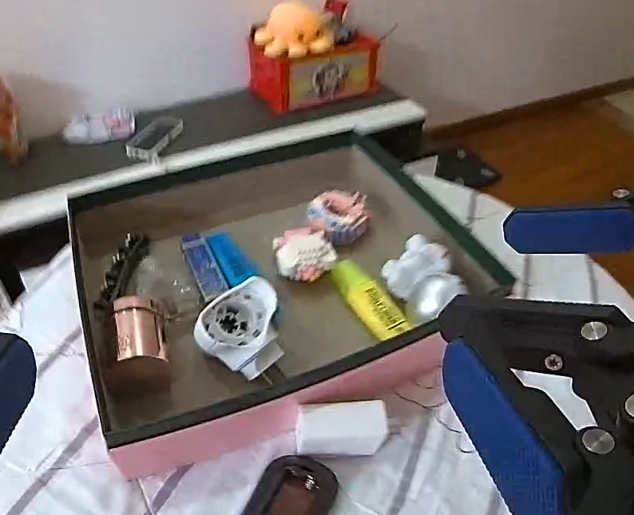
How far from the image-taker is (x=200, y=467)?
0.273m

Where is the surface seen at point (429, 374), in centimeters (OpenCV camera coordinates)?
(8.0, 8.2, 33.2)

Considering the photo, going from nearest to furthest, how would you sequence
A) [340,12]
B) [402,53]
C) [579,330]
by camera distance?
[579,330], [340,12], [402,53]

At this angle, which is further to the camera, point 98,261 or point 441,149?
point 441,149

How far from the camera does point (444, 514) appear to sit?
0.257 m

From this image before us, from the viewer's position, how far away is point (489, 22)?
5.618 feet

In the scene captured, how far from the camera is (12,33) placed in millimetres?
943

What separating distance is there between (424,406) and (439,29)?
1631 mm

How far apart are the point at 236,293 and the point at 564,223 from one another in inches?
8.26

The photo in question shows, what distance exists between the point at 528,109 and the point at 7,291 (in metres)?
2.268

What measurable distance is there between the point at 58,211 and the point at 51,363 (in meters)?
0.732

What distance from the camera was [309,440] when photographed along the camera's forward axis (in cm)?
26.2

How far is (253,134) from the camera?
3.841 feet

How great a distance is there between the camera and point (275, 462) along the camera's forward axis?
27.2 centimetres

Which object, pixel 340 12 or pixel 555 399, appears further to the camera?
pixel 340 12

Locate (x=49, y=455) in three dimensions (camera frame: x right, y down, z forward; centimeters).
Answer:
(-16.1, 13.2, 26.1)

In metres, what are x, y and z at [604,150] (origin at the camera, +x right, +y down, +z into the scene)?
(1.395, -0.449, 2.024)

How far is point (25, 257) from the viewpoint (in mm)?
971

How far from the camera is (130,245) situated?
389 mm

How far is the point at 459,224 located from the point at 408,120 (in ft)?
3.203

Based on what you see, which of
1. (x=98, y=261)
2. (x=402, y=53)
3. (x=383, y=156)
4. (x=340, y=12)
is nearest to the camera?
(x=98, y=261)

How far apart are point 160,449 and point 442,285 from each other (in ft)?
0.680

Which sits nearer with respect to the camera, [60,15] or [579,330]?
[579,330]
